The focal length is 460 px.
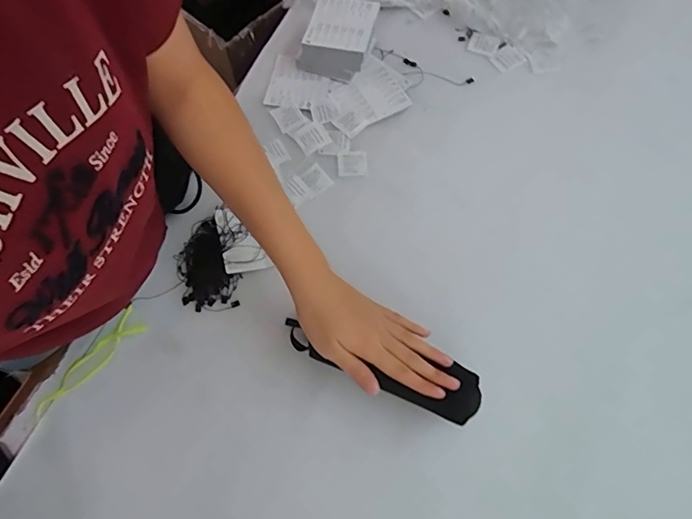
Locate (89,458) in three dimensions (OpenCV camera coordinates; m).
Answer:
(-0.282, 0.219, 0.497)

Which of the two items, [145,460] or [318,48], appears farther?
[318,48]

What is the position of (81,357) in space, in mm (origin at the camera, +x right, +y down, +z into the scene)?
(-313, 116, 532)

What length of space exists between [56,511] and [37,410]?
0.112 meters

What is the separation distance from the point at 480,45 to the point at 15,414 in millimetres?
786

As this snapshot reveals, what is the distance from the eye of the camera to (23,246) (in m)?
0.249

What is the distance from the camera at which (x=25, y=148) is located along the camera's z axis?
0.240 m

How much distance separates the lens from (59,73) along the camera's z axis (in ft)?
0.779

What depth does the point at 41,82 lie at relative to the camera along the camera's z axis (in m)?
0.232

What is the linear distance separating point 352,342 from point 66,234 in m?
0.259

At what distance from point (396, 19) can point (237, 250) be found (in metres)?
0.441

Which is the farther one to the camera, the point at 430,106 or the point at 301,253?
the point at 430,106

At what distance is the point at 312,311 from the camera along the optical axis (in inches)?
17.02

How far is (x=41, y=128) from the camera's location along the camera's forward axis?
243 millimetres

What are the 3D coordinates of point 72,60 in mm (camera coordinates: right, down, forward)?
(-149, -108, 242)

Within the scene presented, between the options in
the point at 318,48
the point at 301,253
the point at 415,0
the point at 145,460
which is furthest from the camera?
the point at 415,0

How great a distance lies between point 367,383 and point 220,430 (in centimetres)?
23.9

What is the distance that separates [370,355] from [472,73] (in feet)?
1.527

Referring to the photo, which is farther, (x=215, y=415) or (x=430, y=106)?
(x=430, y=106)

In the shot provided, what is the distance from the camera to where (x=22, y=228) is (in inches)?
9.75

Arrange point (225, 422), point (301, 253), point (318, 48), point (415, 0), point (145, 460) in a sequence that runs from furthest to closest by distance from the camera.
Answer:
point (415, 0)
point (318, 48)
point (225, 422)
point (145, 460)
point (301, 253)

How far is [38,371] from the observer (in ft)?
1.752

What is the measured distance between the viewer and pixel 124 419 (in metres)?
0.530
